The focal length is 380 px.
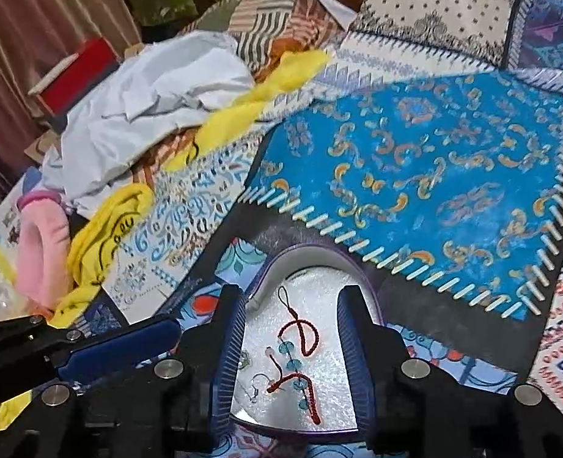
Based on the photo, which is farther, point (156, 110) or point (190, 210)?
point (156, 110)

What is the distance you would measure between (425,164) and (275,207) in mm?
107

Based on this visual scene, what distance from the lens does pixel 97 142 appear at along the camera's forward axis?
2.121 ft

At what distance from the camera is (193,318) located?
0.737 feet

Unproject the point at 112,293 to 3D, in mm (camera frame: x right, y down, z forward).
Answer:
(-154, 61, 318)

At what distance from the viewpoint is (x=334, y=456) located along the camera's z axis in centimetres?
16.5

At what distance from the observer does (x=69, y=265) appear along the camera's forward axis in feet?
1.70

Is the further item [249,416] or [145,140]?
[145,140]

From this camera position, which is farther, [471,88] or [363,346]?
[471,88]

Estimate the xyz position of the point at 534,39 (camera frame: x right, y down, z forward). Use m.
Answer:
(0.351, -0.255, 0.386)

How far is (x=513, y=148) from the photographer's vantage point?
0.758ft

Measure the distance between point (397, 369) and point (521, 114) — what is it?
292 millimetres

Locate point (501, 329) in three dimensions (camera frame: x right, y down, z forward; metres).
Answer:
(0.118, 0.056, 0.175)

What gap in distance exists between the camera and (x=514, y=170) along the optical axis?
218mm

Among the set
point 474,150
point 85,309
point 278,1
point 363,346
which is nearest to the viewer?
point 363,346

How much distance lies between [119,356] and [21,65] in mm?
1714

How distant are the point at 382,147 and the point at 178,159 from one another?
0.38m

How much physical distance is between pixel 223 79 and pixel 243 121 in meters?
0.36

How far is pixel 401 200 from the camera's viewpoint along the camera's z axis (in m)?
0.24

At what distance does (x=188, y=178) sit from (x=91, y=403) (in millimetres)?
258

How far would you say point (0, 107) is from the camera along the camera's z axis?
3.984 ft

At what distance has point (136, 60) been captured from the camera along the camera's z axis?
2.508 ft

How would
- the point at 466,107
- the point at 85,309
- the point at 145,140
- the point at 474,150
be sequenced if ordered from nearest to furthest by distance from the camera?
1. the point at 474,150
2. the point at 466,107
3. the point at 85,309
4. the point at 145,140
